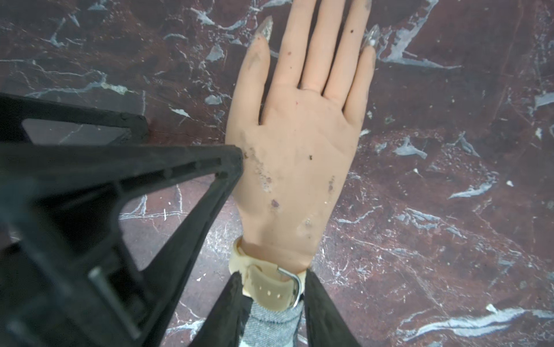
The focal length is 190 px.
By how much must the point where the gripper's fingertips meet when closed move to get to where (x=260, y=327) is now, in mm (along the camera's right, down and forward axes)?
(-7, 34, 17)

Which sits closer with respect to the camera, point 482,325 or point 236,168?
point 236,168

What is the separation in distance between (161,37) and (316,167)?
0.484ft

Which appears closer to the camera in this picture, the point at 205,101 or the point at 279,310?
the point at 279,310

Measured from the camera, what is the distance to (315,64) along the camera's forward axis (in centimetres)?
12.8

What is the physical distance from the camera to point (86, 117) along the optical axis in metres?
0.121

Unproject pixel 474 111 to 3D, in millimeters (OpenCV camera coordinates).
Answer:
(156, -42, 150)

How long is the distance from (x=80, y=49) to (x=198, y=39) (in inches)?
3.63

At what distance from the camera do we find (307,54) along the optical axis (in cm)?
13.2

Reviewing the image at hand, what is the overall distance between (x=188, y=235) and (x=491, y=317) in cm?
25.8

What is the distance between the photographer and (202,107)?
0.502 ft

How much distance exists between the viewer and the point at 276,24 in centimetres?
14.5

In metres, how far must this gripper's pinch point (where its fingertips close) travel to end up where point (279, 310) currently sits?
0.028

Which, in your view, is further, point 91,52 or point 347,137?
point 91,52

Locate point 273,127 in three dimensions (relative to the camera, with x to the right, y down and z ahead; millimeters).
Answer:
(1, -24, 117)

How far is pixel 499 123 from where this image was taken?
150mm

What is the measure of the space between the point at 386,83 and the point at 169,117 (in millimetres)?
170

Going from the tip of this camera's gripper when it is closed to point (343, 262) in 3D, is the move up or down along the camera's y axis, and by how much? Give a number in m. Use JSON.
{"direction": "down", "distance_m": 0.022}

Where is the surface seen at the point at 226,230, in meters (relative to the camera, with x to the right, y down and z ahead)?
(-0.039, 0.047, 0.163)

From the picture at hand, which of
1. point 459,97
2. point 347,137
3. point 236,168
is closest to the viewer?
point 236,168

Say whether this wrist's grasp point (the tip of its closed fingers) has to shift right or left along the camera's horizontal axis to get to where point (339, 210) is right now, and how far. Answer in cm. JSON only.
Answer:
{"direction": "right", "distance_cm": 5.5}

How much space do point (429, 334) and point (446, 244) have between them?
7.8cm

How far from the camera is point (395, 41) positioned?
0.476 feet

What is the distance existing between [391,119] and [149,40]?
0.195m

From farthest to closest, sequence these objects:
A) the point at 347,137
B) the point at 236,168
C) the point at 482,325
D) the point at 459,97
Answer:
1. the point at 482,325
2. the point at 459,97
3. the point at 347,137
4. the point at 236,168

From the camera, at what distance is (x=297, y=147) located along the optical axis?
0.118 metres

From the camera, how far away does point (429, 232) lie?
16.1cm
